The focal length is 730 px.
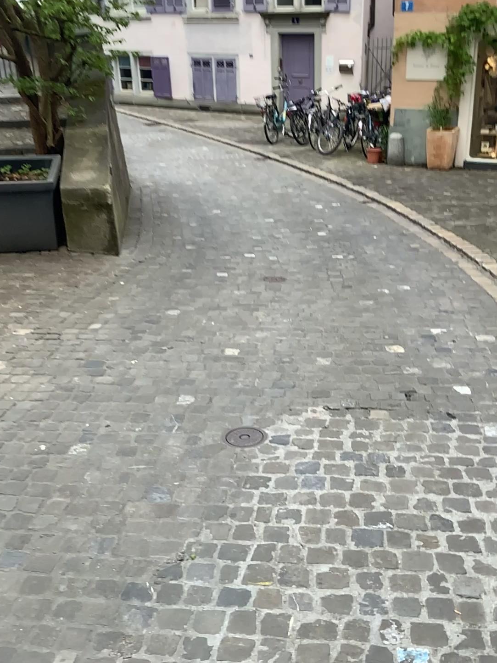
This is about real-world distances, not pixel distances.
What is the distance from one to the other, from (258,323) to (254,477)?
1.80 m

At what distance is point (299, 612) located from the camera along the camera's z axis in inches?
82.8

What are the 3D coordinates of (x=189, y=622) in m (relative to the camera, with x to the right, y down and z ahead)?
(-0.16, 0.80, 2.09)

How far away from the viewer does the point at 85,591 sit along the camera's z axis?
2223 mm

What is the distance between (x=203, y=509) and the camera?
260cm

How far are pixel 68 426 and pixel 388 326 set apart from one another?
6.65ft

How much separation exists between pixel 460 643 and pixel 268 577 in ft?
1.88

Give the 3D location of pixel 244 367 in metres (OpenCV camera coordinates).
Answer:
(-0.02, 0.19, 3.82)

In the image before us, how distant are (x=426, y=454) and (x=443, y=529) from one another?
51 cm

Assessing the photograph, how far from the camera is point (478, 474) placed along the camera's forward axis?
274 centimetres

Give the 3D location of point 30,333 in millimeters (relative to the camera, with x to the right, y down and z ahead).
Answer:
(-1280, 11, 4342)

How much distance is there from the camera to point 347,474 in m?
2.78

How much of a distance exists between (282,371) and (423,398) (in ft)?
2.44

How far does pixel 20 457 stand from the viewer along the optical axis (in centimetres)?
298

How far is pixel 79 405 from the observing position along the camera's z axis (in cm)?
342

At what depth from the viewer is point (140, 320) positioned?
456cm

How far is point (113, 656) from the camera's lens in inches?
78.1
